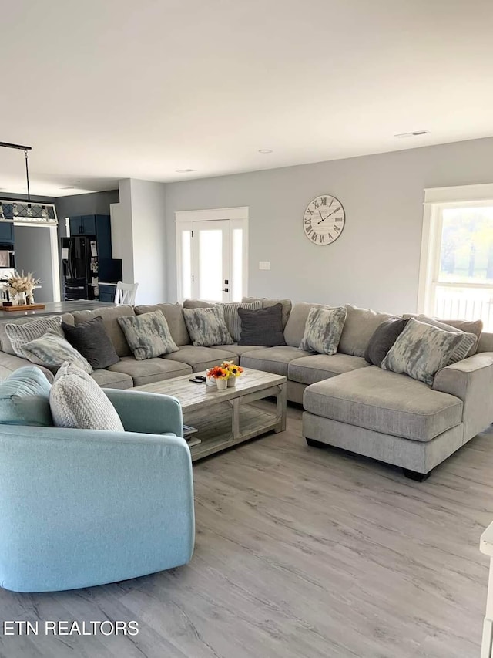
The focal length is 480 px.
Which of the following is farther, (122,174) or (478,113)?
(122,174)

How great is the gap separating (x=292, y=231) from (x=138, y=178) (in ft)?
9.37

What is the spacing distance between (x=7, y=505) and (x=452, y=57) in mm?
3325

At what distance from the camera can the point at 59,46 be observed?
2783 millimetres

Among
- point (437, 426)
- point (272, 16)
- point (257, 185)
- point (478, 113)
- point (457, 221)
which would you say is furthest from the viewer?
point (257, 185)

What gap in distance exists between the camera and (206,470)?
3.19m

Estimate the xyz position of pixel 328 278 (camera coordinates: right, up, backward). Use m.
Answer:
(1.09, 0.67, -6.45)

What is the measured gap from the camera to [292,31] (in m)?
2.55

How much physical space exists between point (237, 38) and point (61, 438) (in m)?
2.25

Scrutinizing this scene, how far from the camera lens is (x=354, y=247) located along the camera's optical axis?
6.13m

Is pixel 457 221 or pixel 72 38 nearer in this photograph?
pixel 72 38

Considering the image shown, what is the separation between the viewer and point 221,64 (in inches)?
119

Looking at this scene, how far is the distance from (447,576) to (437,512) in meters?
0.57

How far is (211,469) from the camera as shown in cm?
321

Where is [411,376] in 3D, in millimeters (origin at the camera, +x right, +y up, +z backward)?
(1244, -359, -3643)

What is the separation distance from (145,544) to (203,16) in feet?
8.17

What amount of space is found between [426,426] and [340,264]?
11.9ft

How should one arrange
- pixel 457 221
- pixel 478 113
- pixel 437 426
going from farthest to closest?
pixel 457 221 > pixel 478 113 > pixel 437 426

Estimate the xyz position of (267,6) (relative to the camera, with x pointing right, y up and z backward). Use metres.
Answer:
(0.10, 1.53, -2.30)

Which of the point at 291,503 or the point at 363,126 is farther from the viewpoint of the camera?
the point at 363,126

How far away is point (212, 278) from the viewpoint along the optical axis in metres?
7.98

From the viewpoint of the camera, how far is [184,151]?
18.5ft

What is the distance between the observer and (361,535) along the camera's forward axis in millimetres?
2469
